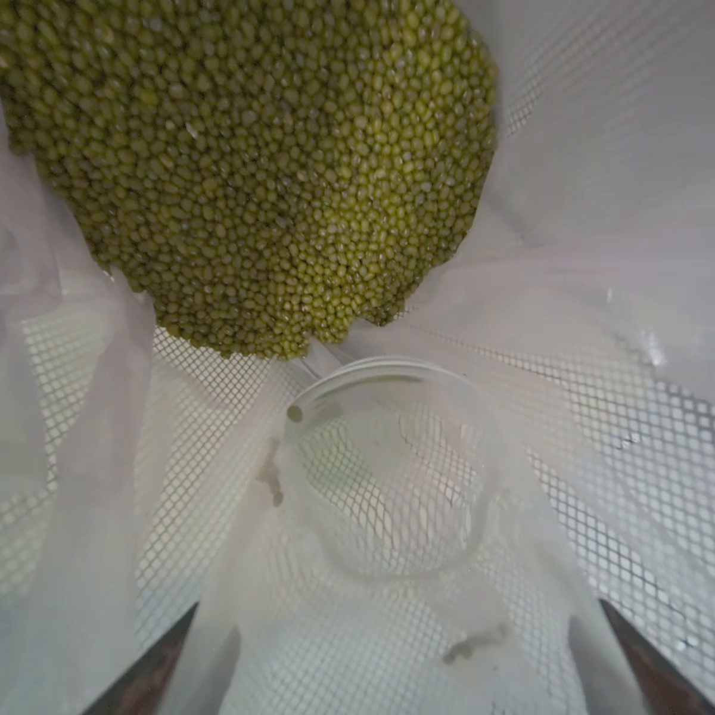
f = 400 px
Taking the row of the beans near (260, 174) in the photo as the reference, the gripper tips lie below it.
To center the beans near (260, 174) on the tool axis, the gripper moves 6.1 centimeters left and 8.5 centimeters up.
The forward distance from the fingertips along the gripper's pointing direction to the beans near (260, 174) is 11.9 centimeters.
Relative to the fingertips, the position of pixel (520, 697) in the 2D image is lower.
